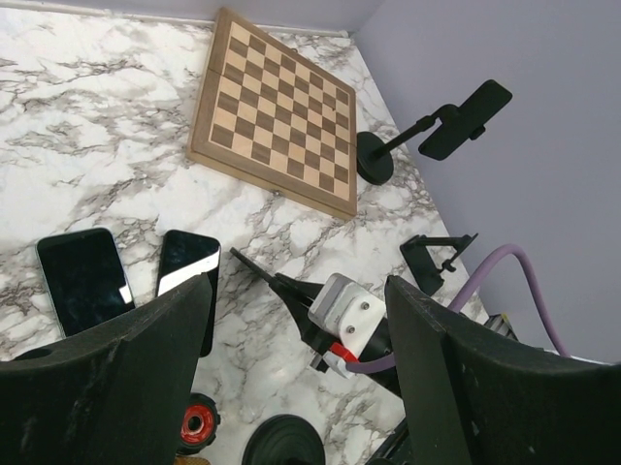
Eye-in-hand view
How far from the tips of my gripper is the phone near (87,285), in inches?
around 12.8 inches
